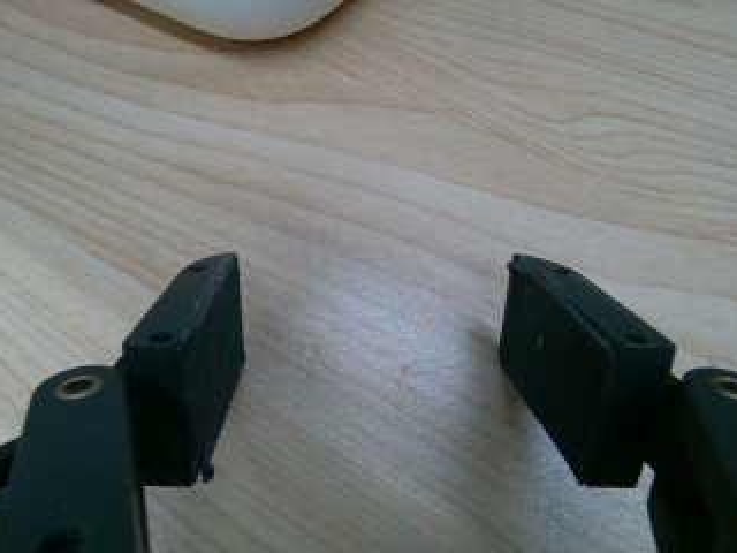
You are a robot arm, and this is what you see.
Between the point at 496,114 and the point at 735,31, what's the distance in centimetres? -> 9.2
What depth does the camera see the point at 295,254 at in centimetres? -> 11.8
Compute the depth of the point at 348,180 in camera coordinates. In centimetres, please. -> 13.0
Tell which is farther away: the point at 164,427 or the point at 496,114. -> point at 496,114
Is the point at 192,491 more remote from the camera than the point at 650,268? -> no
